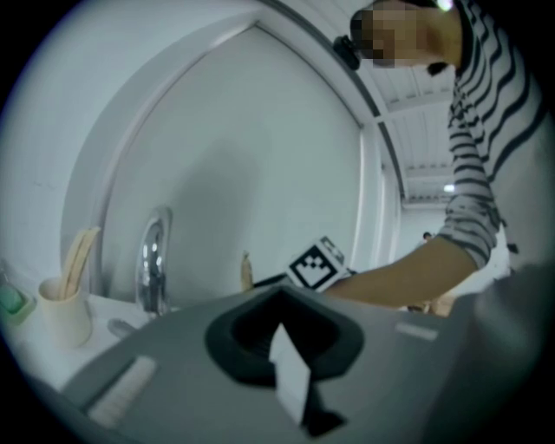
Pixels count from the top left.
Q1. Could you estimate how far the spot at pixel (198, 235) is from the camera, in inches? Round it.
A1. 15

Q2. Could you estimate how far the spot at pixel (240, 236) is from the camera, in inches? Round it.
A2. 18

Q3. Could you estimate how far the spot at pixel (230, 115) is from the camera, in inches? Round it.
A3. 16

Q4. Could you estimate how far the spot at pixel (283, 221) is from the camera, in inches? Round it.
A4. 23

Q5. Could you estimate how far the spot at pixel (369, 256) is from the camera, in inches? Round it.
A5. 40

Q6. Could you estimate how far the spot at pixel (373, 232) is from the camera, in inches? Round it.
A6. 41

